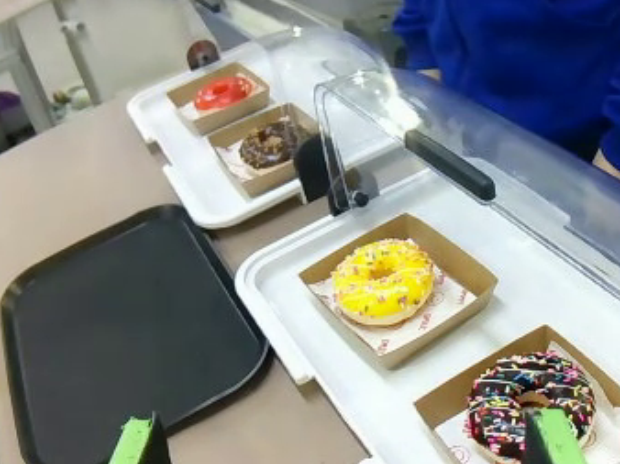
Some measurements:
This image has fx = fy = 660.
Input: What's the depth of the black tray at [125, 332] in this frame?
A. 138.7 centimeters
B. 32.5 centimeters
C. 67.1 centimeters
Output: C
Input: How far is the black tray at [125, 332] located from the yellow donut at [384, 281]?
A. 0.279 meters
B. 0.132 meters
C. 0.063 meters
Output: A
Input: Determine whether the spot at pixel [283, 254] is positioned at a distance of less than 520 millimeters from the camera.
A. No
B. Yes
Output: A
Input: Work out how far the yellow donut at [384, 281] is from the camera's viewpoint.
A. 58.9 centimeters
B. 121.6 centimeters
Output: A
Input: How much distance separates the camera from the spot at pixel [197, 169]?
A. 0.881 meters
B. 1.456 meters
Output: A
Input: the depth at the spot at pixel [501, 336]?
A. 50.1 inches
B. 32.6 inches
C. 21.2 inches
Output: C
